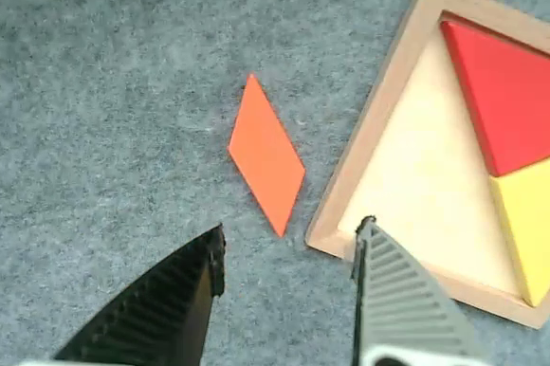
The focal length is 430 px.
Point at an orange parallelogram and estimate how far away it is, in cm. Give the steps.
Pixel: (265, 156)
Opposite edges: (238, 170), (291, 141)
Size in pixels = sqrt((291 - 238)**2 + (170 - 141)**2) = 60 px
True size ~ 2.6 cm
Distance from the camera = focal length * true size / size in pixels = 430 * 2.6 / 60 = 18.6 cm
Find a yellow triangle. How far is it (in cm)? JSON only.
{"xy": [526, 234], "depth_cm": 18.8}
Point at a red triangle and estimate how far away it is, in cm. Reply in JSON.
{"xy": [503, 91], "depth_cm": 17.0}
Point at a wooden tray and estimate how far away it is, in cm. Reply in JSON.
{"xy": [369, 130], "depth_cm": 17.9}
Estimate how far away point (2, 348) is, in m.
0.237
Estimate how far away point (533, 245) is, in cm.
19.0
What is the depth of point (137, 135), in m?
0.194
